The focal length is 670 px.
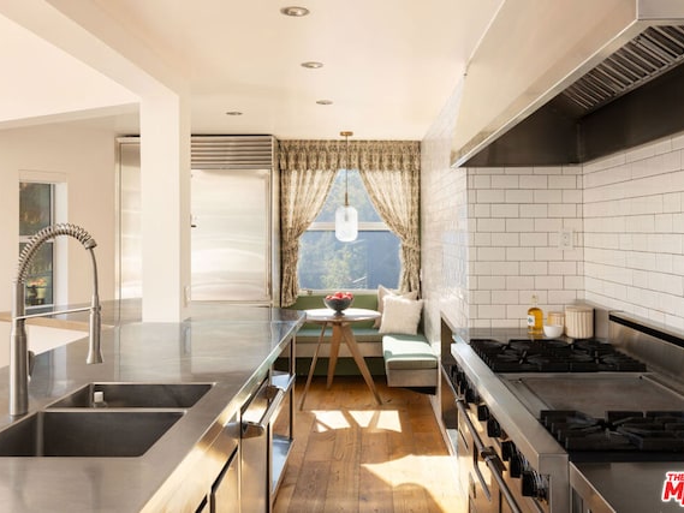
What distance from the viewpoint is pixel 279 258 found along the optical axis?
287 inches

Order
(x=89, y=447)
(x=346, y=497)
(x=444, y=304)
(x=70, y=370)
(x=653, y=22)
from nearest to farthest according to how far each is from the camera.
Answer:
(x=653, y=22) < (x=89, y=447) < (x=70, y=370) < (x=346, y=497) < (x=444, y=304)

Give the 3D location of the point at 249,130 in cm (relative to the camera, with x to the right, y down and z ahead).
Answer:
(-90, -122, 651)

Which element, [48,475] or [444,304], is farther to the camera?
[444,304]

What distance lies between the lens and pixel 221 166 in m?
6.76

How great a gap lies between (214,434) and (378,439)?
3349 mm

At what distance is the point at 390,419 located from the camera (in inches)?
216

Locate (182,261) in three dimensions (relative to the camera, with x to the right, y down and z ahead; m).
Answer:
(-0.99, 0.03, 4.16)

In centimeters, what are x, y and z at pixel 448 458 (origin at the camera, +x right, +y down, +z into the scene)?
(71, 135, 450)

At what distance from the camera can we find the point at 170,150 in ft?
13.5

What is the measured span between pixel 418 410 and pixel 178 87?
3.33 metres

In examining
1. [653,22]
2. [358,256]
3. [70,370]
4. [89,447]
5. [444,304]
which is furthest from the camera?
[358,256]

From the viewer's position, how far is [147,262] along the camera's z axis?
4.14 metres

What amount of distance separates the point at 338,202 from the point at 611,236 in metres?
4.39

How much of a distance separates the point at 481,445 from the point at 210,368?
102 centimetres

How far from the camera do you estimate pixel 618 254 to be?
10.8 feet

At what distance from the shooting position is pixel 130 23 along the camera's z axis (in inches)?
125

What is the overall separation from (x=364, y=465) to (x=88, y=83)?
3045 mm

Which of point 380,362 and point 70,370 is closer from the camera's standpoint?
point 70,370

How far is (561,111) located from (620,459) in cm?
187

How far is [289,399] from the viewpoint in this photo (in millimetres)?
4200

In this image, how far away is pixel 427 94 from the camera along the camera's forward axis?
4.73 m

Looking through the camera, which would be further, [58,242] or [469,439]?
[58,242]
